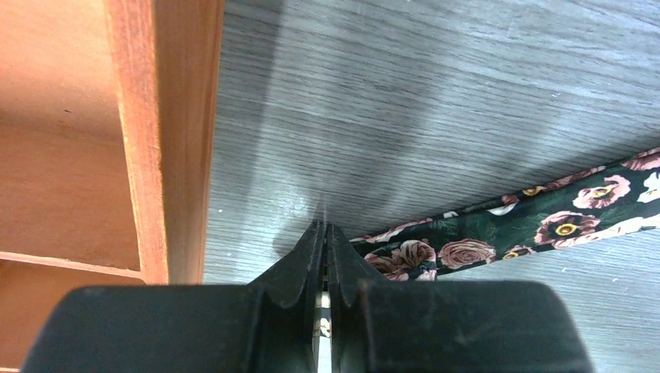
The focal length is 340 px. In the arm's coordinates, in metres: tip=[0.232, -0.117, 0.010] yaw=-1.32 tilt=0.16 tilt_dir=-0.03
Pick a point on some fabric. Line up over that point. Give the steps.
Fabric: at (597, 205)
Where the gripper would land: (324, 228)
Error right in the picture ≈ 0.107 m
Error up in the picture ≈ 0.021 m
Picture right, in the arm's axes = (cos(yaw), sin(yaw)) = (cos(-1.32), sin(-1.32)) = (0.248, -0.969)
Picture up, in the arm's axes = (-sin(yaw), cos(yaw)) = (0.969, 0.248)
Move = error right · picture right + error up · picture up = 0.107 · (0.248, -0.969) + 0.021 · (0.969, 0.248) = (0.047, -0.098) m
Target = tip + move = (0.232, -0.117) + (0.047, -0.098) = (0.279, -0.215) m
Distance to move = √(0.047² + (-0.098)²) = 0.109 m
Lined up to begin with (within 0.02 m)? 0.109 ≥ 0.02, so no
